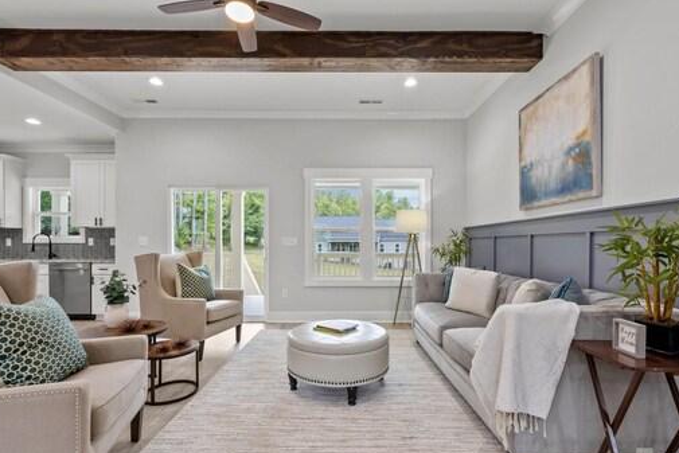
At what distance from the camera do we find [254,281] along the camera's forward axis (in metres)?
5.94

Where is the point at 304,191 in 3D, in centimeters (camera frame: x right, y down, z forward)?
(-49, -49, 524)

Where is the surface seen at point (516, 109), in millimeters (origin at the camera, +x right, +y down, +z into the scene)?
(1829, -1194, 3783)

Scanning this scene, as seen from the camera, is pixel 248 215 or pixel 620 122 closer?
pixel 620 122

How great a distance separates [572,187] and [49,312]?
343 cm

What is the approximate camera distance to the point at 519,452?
1824mm

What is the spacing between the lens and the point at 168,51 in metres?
3.30

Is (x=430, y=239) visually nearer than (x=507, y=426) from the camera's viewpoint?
No

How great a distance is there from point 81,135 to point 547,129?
6076 millimetres

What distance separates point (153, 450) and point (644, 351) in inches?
97.5

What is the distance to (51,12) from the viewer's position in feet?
10.2

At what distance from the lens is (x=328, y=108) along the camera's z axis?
5.10 metres

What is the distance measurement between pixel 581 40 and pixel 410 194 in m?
2.83

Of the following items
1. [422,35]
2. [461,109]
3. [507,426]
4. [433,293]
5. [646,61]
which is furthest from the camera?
[461,109]

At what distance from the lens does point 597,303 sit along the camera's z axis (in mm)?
2192

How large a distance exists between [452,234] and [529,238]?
1.69m

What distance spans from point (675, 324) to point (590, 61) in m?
1.91

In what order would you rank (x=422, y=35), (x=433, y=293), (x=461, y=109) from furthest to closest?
1. (x=461, y=109)
2. (x=433, y=293)
3. (x=422, y=35)

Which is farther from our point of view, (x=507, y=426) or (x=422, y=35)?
(x=422, y=35)

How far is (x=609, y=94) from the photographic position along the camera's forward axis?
8.11ft

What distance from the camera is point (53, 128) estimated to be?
17.1 feet

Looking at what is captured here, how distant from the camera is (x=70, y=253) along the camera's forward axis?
19.7 ft

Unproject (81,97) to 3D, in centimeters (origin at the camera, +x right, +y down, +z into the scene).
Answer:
(-310, -155, 452)
